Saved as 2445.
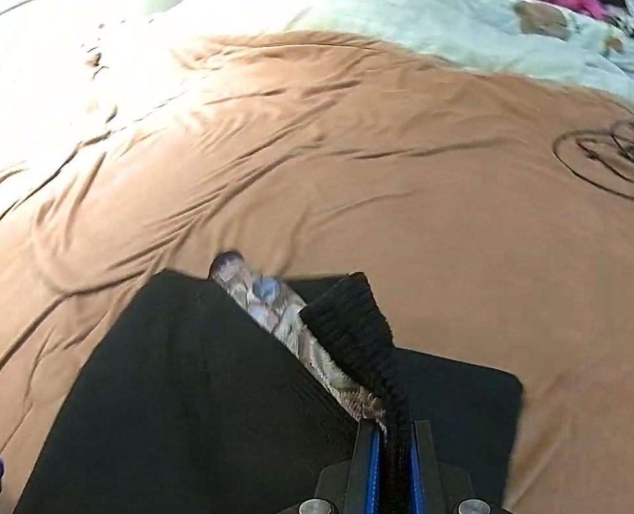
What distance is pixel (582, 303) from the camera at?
approx. 30.2 cm
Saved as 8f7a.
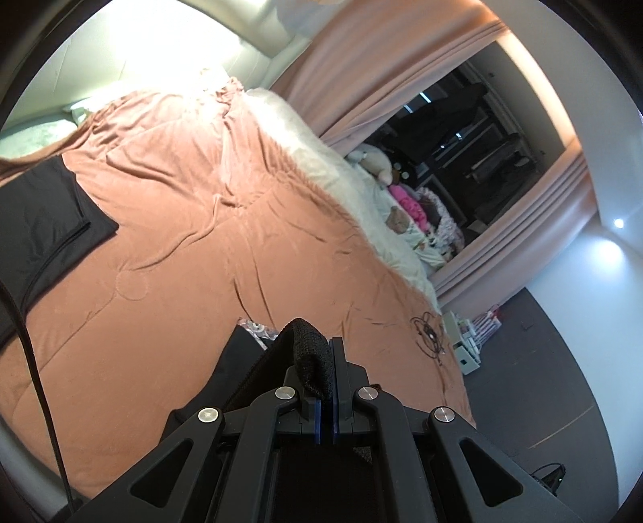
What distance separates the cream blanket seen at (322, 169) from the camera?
approx. 94.0 cm
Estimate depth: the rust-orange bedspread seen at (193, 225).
approx. 43.5 cm
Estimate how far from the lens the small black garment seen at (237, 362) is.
approx. 33.2 cm
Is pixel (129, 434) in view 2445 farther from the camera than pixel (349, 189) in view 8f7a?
no
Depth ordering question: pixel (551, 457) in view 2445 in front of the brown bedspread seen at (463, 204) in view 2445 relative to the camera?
yes
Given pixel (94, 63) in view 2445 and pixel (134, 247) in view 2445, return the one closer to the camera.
pixel (134, 247) in view 2445
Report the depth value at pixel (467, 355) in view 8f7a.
approx. 154.6 cm
